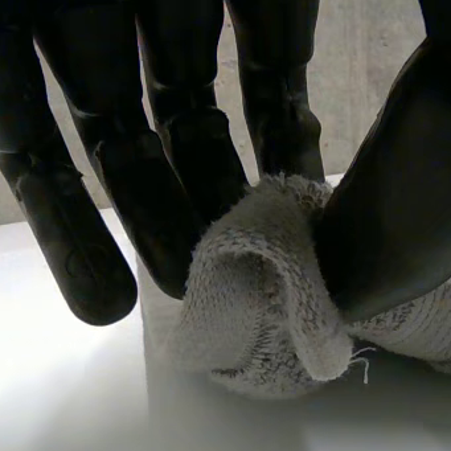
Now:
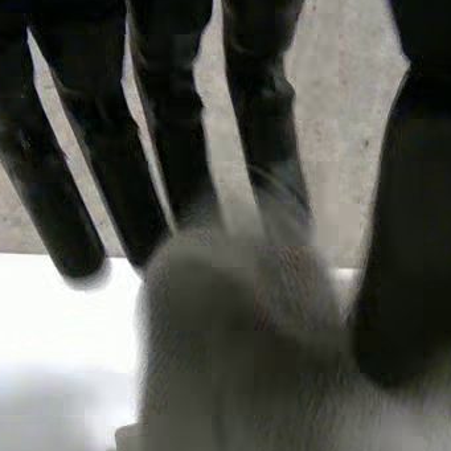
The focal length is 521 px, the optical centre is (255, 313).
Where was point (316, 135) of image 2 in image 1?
[382, 41]
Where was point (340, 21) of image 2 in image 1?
out of view
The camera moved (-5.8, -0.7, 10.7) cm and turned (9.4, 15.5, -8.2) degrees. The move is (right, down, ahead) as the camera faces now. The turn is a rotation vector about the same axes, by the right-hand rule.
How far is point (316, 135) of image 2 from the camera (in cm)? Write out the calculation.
Match in image 1: (382, 41)
Lens distortion: small
With the camera's turn undone = (382, 41) rotated by (-9.4, -15.5, 8.2) degrees = (263, 158)
Shift in x = 263 - 316 = -53 px
Pixels from centre = 263 - 255 = 8 px
Depth = (focal length · move right - pixels from centre · move ahead) / shift = (521 · (-5.8) - 8 · 10.7) / (-53) = (-3021.8 - 85.6) / (-53) = -3107.4 / (-53) = 58.6 cm
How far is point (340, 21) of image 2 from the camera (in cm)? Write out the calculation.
Match in image 1: out of view, so can't triangulate
Depth ≈ 55.9 cm
